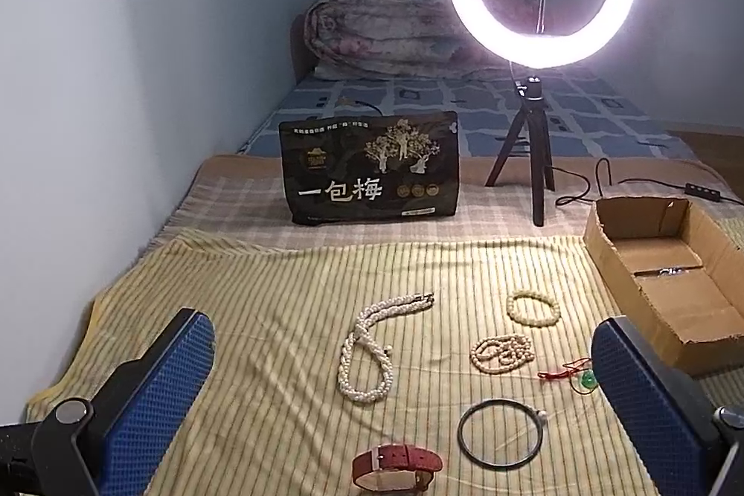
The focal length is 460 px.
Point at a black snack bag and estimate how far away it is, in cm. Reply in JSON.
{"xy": [371, 178], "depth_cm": 61.5}
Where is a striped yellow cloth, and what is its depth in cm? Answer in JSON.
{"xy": [263, 461], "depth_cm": 30.9}
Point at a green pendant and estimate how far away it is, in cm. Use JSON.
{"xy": [572, 375], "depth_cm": 38.4}
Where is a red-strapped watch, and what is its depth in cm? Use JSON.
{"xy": [397, 468], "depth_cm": 26.8}
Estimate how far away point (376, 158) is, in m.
0.608
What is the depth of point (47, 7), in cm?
34.6
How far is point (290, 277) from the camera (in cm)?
51.8
